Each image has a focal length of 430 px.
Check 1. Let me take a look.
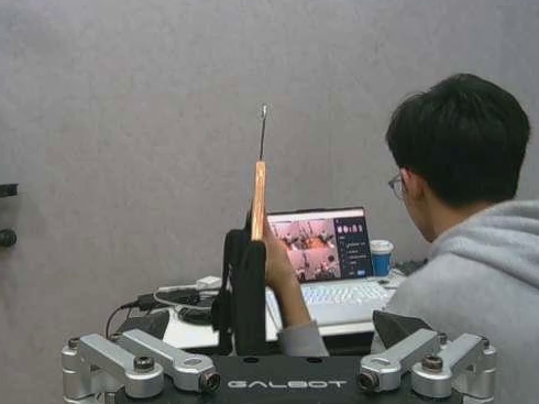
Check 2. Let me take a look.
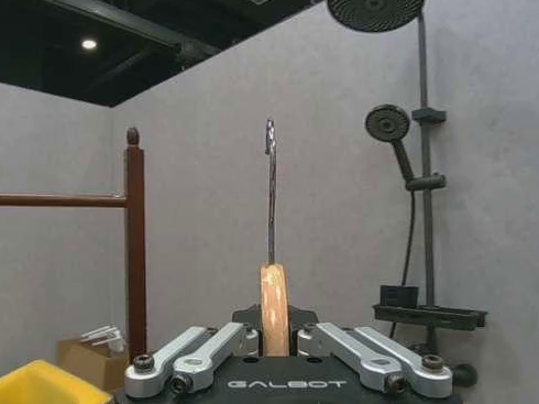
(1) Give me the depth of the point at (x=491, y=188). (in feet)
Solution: approx. 3.9 feet
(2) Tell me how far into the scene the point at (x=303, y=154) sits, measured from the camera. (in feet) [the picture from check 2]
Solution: approx. 5.4 feet
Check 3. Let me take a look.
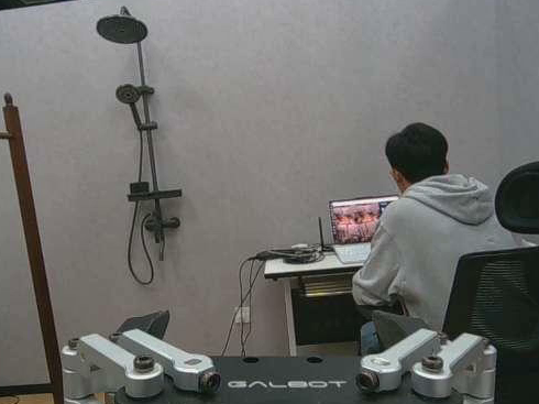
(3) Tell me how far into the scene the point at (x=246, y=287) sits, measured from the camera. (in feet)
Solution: approx. 7.9 feet
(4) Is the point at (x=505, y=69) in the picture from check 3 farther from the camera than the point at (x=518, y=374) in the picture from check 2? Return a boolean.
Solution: true
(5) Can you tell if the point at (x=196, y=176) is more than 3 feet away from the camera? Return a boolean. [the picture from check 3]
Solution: true
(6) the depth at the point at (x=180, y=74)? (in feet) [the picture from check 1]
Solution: approx. 4.7 feet
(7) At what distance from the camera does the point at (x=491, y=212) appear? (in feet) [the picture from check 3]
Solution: approx. 4.3 feet
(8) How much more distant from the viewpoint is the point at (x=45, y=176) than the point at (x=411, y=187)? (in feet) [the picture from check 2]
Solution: approx. 3.4 feet
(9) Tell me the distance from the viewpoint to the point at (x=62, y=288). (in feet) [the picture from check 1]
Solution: approx. 4.8 feet
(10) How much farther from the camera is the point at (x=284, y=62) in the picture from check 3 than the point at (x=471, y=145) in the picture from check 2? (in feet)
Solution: 3.6 feet
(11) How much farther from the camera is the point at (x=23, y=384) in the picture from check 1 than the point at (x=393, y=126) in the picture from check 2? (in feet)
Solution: 1.0 feet
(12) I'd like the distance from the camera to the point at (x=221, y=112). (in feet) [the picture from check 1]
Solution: approx. 4.8 feet
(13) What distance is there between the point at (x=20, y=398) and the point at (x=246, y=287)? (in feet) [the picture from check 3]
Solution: approx. 5.0 feet
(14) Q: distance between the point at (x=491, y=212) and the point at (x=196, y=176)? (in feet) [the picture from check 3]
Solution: approx. 5.0 feet
